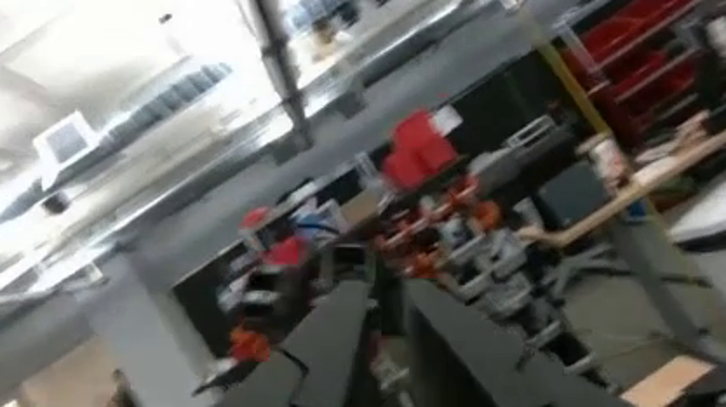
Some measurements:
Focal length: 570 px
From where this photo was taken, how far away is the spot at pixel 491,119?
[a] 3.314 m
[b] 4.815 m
b
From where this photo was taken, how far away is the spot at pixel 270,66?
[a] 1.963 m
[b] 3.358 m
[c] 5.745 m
b
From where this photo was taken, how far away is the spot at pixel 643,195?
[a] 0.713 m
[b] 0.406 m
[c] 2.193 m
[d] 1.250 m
c
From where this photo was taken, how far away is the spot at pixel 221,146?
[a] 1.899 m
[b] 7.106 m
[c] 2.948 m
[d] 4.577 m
d
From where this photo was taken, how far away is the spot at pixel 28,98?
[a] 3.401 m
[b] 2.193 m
a
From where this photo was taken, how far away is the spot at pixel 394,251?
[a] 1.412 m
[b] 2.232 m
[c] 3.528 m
b
